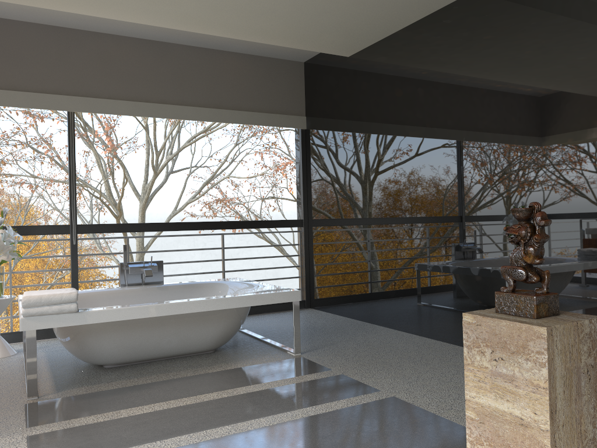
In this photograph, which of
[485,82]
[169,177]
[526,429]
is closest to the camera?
[526,429]

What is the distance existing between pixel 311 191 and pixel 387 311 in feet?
6.16

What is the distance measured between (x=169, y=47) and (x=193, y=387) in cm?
371

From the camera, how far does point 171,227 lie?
18.1 feet

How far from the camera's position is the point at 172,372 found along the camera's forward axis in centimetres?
366

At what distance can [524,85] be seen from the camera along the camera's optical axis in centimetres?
361

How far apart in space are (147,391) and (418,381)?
172cm

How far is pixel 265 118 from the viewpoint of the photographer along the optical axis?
237 inches

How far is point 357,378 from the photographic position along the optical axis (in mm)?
3387

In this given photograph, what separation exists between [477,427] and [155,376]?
8.02 ft

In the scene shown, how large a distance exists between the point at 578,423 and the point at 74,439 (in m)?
2.22

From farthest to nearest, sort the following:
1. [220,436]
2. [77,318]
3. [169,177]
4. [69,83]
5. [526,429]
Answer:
[169,177] → [69,83] → [77,318] → [220,436] → [526,429]

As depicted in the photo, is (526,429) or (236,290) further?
(236,290)

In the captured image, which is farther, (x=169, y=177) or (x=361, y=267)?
(x=169, y=177)

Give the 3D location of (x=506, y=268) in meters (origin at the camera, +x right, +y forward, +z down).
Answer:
(0.71, 1.77, 0.17)

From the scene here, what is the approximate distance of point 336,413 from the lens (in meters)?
2.78

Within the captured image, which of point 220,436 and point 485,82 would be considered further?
point 485,82

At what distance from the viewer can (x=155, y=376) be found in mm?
3570

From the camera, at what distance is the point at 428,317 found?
4.49m

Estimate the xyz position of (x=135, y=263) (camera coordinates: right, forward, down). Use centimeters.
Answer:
(-151, 480, 41)

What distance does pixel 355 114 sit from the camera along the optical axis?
5.39 meters

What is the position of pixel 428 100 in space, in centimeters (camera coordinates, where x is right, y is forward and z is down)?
(112, 445, -102)

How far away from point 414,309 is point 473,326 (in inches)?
116
